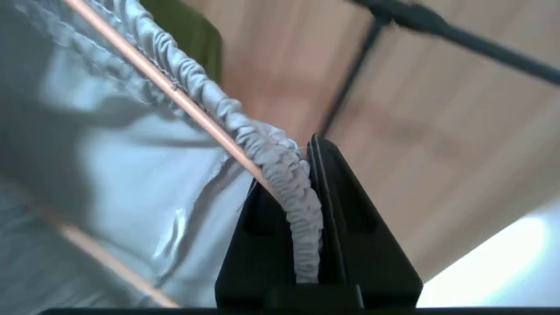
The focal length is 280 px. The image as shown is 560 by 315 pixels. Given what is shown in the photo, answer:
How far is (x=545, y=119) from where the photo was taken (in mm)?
667

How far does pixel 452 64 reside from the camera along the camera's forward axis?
609 millimetres

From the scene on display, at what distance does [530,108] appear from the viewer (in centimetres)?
65.9

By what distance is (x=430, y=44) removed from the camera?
583 millimetres

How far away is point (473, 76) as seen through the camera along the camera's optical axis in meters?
0.626

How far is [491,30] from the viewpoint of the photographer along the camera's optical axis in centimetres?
55.4

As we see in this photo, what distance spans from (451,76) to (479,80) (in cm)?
6.6

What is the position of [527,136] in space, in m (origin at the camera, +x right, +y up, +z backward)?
(0.623, 0.048, -0.700)

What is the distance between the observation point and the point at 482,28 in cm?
55.2

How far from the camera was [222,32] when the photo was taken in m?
0.595

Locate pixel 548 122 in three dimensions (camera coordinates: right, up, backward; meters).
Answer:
(0.645, 0.082, -0.670)

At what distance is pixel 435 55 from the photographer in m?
0.599

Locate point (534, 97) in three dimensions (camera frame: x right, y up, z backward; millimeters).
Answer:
(587, 134, -642)
